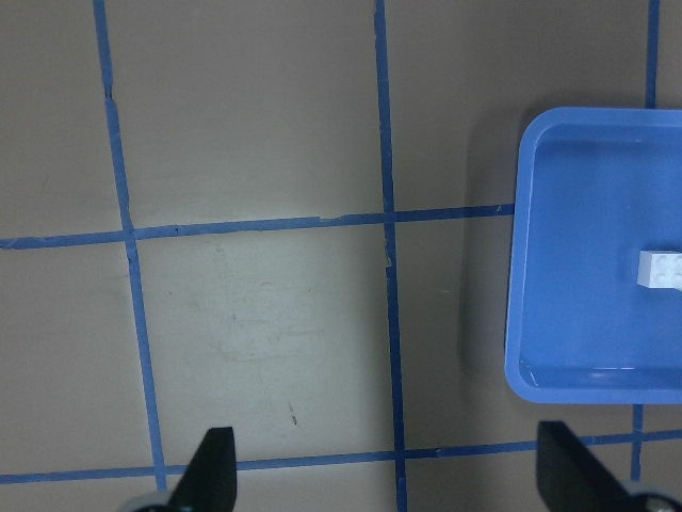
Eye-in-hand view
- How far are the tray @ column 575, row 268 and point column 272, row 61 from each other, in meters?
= 0.337
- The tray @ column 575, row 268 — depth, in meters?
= 0.466
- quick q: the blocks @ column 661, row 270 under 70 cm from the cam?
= yes
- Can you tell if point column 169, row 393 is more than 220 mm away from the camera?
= yes
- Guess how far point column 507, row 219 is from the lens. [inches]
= 18.1
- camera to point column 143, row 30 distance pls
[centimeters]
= 42.7
